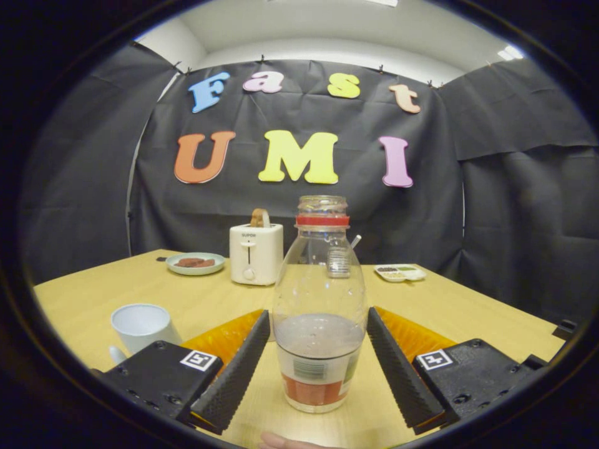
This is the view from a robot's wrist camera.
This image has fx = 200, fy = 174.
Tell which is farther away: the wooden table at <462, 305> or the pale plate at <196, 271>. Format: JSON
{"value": "pale plate"}
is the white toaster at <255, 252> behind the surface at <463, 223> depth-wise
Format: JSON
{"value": false}
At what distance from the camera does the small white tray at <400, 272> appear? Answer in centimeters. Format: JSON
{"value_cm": 53.0}
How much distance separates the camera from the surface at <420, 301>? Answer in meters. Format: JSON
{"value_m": 0.351}
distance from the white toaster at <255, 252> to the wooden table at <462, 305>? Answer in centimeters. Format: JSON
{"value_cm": 49.2}
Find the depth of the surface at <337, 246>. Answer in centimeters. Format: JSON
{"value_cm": 12.7}
